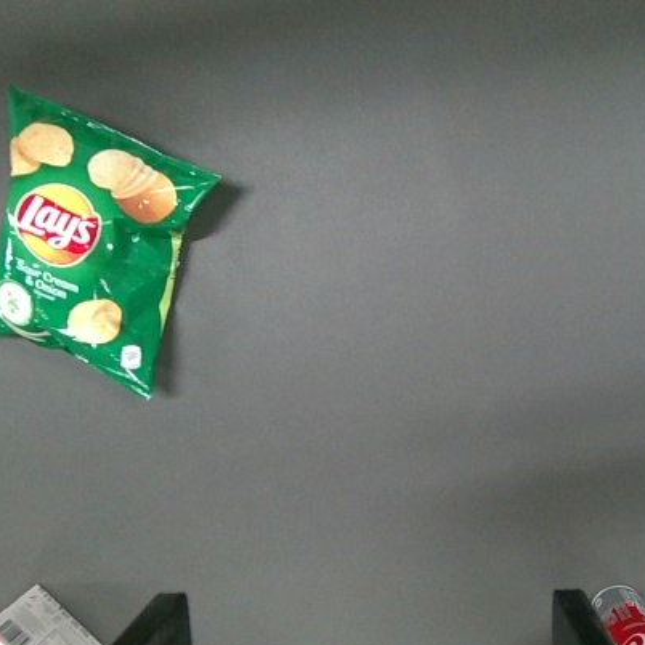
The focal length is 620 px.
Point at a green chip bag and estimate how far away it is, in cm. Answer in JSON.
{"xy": [81, 276], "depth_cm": 48.6}
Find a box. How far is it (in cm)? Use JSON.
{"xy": [31, 640], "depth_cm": 55.6}
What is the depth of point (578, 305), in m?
0.558
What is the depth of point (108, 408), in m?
0.577
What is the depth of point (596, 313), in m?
0.559
